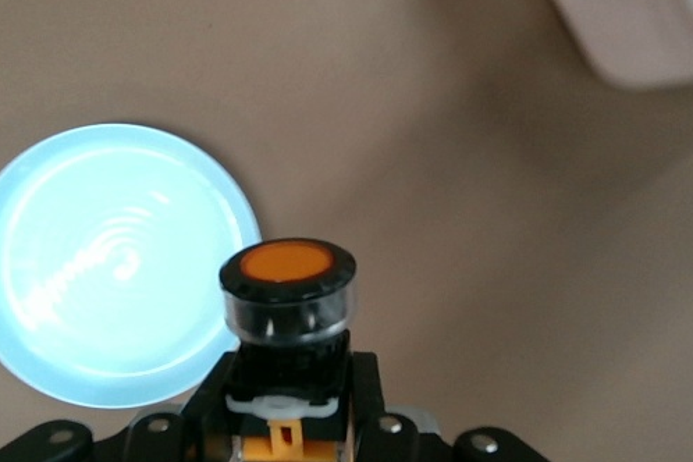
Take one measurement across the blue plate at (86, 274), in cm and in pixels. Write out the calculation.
True size ≈ 18.4 cm
Edges: (73, 404), (139, 126)
Size in pixels = √((139 - 73)² + (404 - 126)²) = 286 px
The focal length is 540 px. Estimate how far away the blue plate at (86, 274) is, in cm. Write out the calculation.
Distance = focal length × true size / size in pixels = 540 × 18.4 / 286 = 34.7 cm
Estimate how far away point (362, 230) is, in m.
0.386
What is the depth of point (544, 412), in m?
0.412
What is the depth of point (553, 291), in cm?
41.0
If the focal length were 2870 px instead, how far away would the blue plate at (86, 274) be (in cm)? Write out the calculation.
Distance = focal length × true size / size in pixels = 2870 × 18.4 / 286 = 184.6 cm
